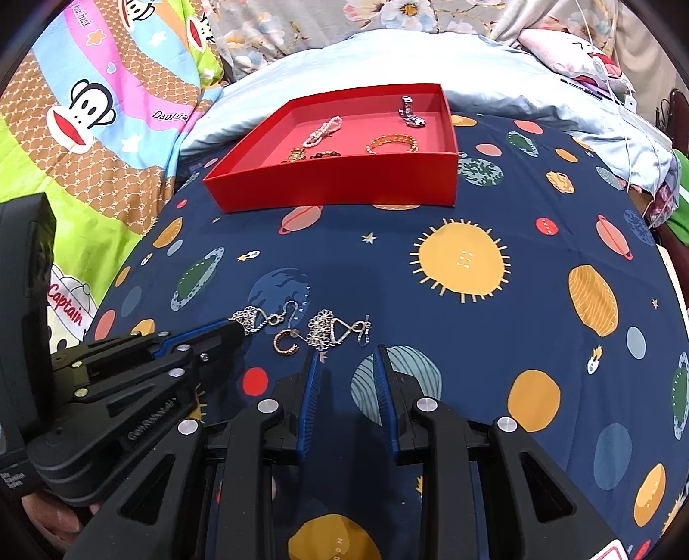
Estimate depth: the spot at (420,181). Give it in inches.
I'd say 7.3 inches.
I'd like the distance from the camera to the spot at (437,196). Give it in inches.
Its depth is about 7.6 inches.
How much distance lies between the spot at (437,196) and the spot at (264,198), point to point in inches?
About 6.2 inches, straight-line.
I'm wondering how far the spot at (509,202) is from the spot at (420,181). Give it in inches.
That's roughly 3.3 inches.
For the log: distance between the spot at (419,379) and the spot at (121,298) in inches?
roughly 13.4 inches
